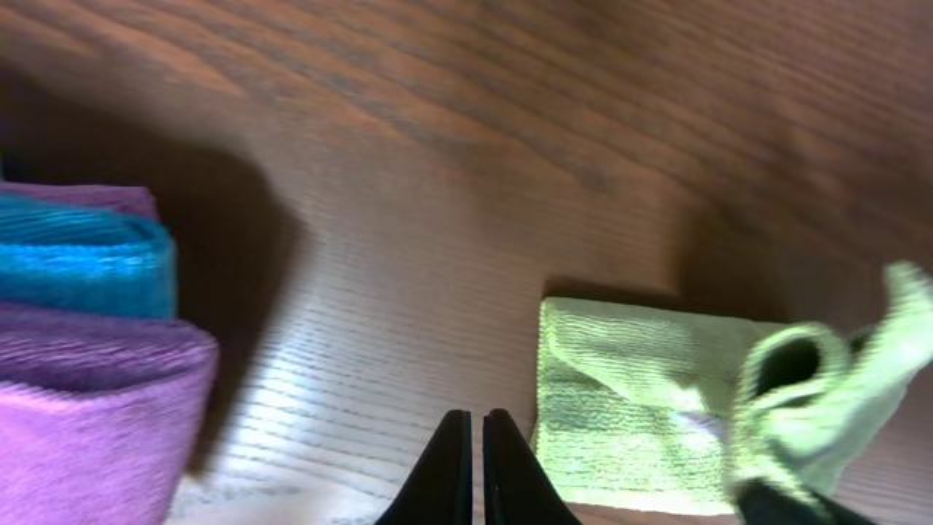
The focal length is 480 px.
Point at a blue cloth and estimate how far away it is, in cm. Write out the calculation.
Pixel: (85, 255)
Opposite edges: (81, 311), (93, 208)
Size in the image = √((93 − 81)² + (311 − 208)²) = 104 px
Physical size ≈ 3.3 cm
Depth = focal length × physical size ÷ size in the image = 480 × 3.3 ÷ 104 = 15.2 cm
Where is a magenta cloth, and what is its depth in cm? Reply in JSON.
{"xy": [105, 376], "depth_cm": 13.0}
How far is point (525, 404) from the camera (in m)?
0.250
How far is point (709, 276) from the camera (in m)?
0.255
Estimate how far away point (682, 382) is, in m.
0.220
